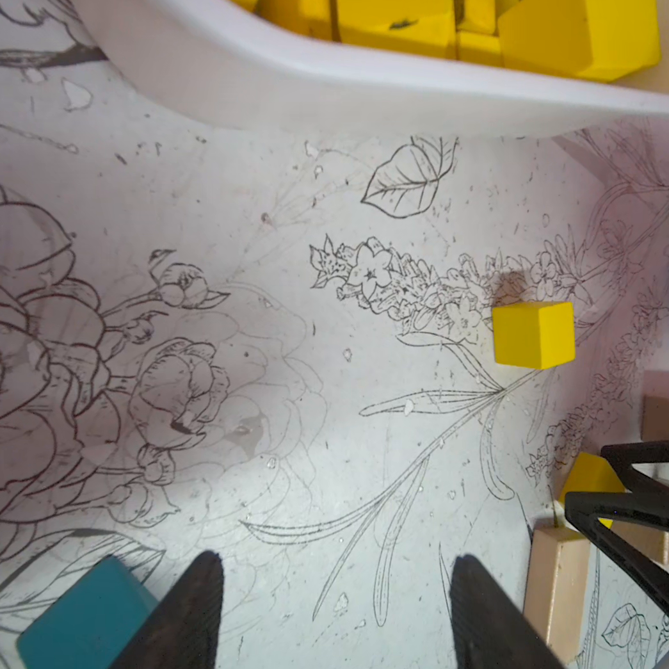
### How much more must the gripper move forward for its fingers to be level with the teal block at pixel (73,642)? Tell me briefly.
Roughly 0.005 m ahead of the tips.

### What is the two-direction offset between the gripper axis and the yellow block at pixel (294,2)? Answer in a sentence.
It's 0.012 m left and 0.111 m up.

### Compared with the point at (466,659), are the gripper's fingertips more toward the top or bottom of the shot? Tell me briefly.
The gripper's fingertips are closer to the top edge than the point at (466,659).

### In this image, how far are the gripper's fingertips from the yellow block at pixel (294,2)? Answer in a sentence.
The gap is 0.137 m.

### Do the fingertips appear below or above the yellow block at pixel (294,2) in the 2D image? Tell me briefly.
The fingertips appear below the yellow block at pixel (294,2) in the 2D image.

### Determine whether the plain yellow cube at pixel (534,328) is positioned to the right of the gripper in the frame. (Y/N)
Y.

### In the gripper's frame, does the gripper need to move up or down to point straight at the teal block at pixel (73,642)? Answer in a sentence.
Shift down.

